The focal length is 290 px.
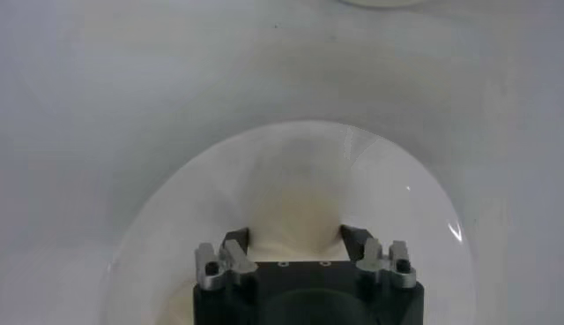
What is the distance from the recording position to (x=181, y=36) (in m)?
0.22

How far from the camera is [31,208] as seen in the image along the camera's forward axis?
0.20 meters

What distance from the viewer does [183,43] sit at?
8.83 inches

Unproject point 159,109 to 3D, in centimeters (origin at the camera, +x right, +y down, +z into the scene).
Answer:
(-9.6, -4.5, 22.2)

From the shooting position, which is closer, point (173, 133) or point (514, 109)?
point (173, 133)

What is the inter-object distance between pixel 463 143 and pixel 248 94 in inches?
8.54

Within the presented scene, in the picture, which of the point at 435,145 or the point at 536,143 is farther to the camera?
the point at 536,143

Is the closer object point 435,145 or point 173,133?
point 173,133

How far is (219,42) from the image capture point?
0.23 meters

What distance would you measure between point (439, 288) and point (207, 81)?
27.0 cm

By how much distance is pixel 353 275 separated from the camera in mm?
155

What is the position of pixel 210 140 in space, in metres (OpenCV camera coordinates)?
(-0.059, -0.021, 0.231)

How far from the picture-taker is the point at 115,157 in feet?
0.71

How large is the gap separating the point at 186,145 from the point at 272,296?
139 millimetres

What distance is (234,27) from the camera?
0.23 m

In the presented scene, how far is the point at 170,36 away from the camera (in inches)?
8.74

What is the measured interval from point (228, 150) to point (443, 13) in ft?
0.81

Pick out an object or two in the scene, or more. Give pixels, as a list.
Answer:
- cream bun [293, 207]
